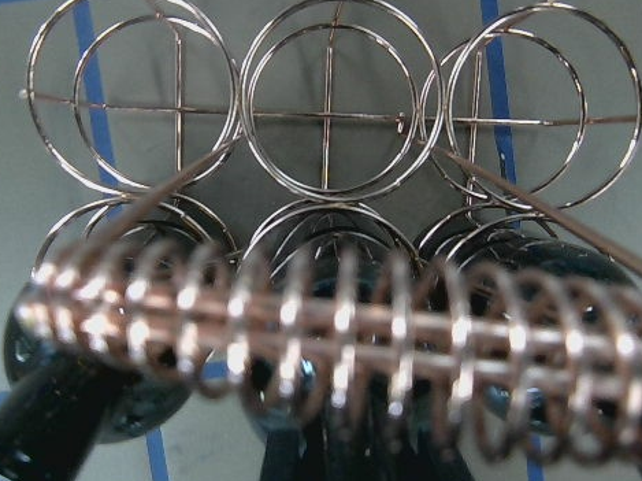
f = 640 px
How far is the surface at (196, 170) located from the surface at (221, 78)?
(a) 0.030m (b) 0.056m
b
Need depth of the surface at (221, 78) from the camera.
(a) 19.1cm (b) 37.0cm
b
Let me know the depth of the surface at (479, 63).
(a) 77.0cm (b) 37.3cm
b
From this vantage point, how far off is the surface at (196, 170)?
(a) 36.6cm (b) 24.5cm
a
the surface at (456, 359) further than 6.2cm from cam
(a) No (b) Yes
b
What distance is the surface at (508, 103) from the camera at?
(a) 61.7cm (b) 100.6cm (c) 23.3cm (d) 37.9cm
d
